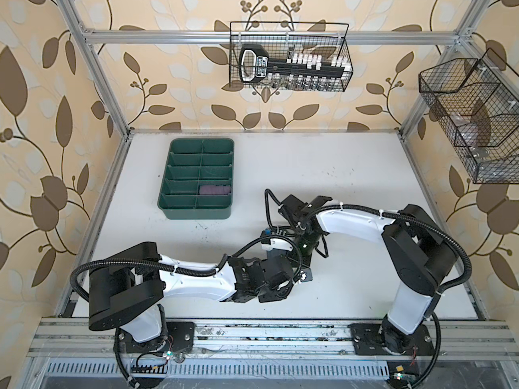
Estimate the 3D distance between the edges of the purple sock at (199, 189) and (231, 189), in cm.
11.0
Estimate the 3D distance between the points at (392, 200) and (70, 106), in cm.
109.8
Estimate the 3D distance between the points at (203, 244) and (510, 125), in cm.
88.5
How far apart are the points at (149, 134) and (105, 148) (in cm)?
19.2
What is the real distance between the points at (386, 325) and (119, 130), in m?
1.135
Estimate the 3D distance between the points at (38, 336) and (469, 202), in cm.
129.2
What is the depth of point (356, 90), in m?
1.101
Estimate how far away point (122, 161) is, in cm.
114.9
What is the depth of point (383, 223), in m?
0.526
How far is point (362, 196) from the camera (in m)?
1.024
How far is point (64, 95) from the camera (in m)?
0.878
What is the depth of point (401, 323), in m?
0.622
